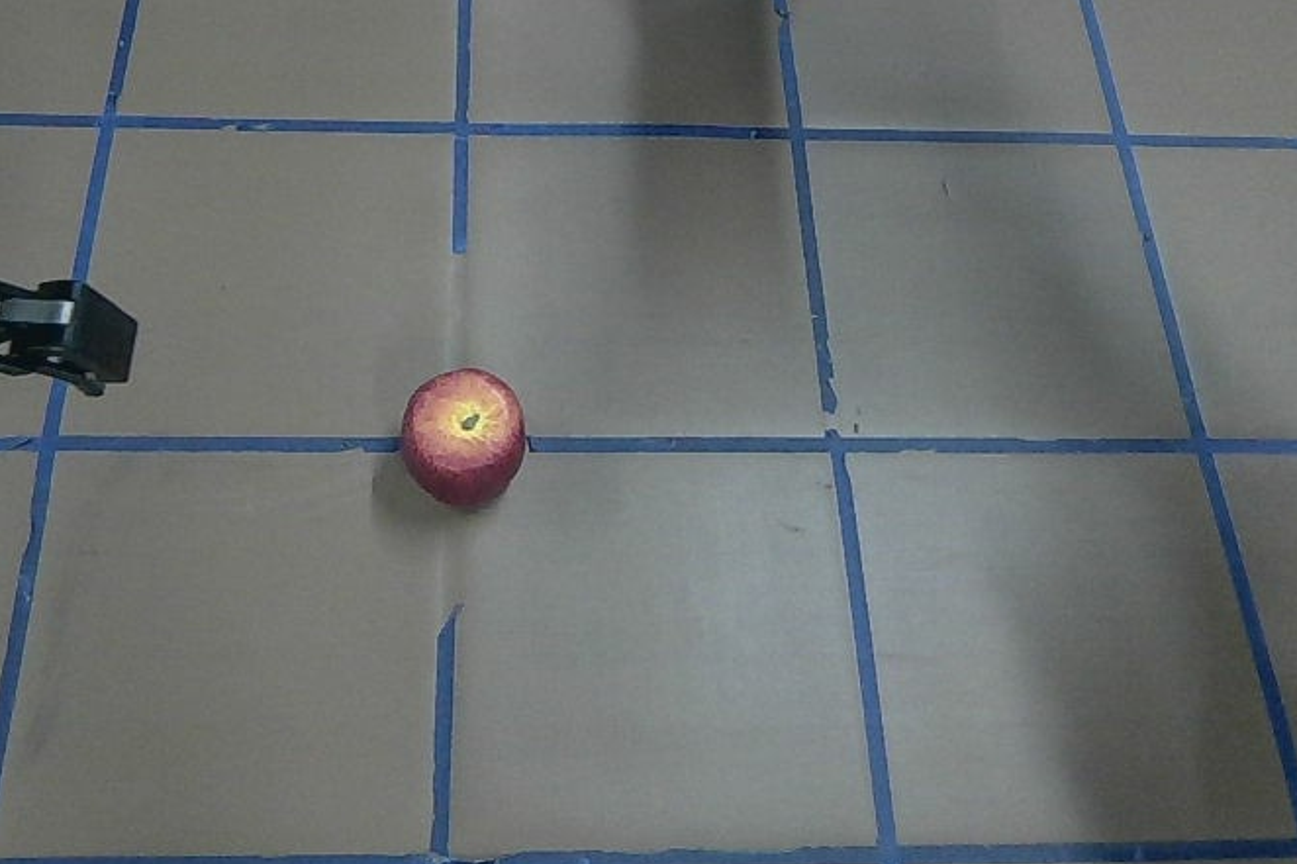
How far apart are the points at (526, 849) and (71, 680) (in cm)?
27.2
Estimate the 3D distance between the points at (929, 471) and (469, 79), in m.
0.419
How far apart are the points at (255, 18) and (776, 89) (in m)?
0.389
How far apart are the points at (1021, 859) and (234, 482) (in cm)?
49.8
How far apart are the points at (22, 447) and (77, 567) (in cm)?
8.6
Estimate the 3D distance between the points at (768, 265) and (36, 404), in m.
0.484
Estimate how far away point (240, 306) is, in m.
0.897
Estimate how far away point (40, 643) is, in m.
0.776
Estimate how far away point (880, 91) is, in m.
1.002
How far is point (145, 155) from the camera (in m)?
0.949
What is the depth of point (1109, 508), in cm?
85.5
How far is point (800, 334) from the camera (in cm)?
90.3
